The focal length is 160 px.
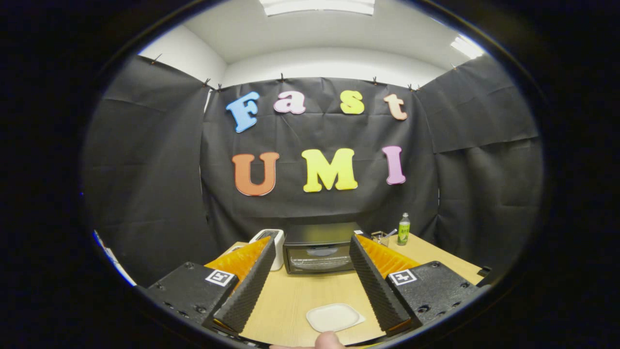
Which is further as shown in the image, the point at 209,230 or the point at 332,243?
the point at 209,230

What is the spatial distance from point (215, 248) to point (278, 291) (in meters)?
0.73

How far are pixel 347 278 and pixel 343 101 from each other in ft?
4.17

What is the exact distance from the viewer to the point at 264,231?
0.70m

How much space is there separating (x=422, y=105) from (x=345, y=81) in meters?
0.76

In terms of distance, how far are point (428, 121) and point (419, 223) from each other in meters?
0.99

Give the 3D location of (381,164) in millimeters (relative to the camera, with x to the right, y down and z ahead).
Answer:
(463, -129, 1004)

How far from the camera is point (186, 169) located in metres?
0.76

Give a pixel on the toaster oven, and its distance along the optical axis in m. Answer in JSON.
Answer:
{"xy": [319, 248], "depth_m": 0.497}

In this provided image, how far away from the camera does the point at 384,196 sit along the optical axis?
969 millimetres

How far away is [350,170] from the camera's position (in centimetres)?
99.9

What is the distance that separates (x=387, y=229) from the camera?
95.8 cm

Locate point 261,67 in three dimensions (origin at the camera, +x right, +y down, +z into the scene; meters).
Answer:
(-0.550, -1.370, 1.166)

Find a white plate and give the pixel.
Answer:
(334,317)

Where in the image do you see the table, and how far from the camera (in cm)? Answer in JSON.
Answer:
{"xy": [290, 295], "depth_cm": 39.0}

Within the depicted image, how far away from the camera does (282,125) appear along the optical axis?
1.00m

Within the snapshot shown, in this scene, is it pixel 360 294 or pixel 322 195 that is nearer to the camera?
pixel 360 294

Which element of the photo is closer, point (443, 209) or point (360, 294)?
point (360, 294)

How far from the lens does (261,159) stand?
966 mm

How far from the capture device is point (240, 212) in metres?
0.91
